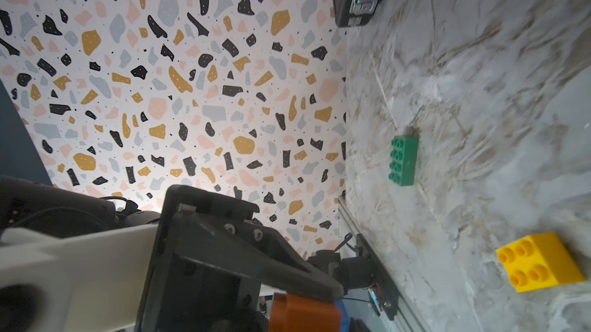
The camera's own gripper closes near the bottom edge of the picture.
side-to-side offset of the yellow lego brick from fingertips
Report lengths in mm. Answer: 169 mm right
How much reach is still needed along the approach axis to get level with the yellow lego brick? Report lengths in mm. Answer: Approximately 63 mm
